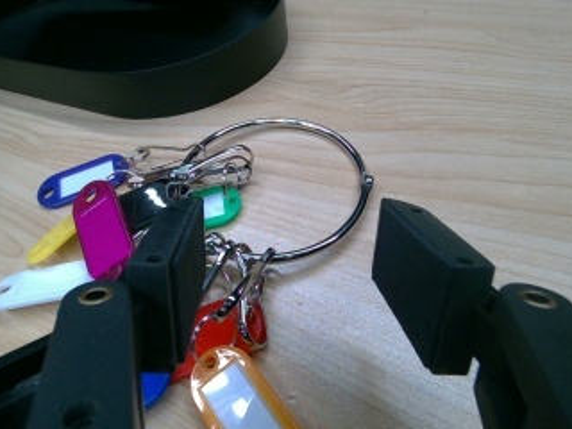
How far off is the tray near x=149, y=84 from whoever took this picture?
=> Somewhere near 20.1 centimeters.
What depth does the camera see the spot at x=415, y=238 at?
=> That's 8.4 centimeters.
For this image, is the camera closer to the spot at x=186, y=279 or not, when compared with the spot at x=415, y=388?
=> Yep
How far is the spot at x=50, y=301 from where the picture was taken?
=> 14.1 centimeters from the camera.
